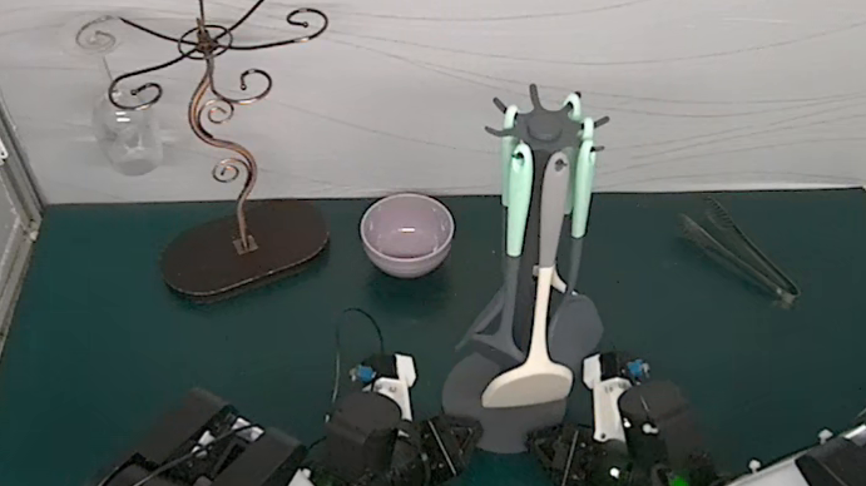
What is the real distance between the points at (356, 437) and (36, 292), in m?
0.57
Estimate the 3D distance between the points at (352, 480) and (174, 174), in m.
0.46
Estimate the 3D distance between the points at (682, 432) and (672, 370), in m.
0.12
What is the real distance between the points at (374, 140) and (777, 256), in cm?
54.8
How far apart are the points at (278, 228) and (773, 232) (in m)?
0.64
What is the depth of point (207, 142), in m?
1.04
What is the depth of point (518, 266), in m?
0.80
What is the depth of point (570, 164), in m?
0.73
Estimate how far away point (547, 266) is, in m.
0.78
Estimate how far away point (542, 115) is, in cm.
74.4
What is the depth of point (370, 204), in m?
1.14
